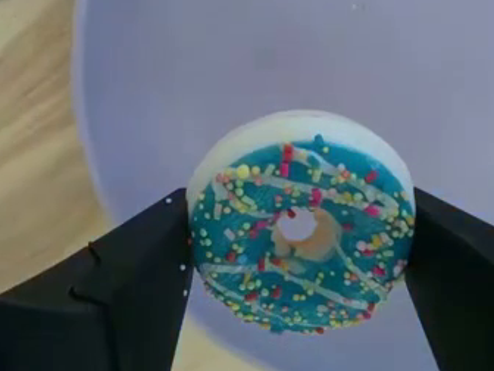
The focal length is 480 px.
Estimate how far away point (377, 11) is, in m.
0.123
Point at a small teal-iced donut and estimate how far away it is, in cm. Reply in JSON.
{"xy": [303, 206], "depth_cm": 8.7}
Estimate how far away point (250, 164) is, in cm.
8.4
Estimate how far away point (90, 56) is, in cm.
11.3
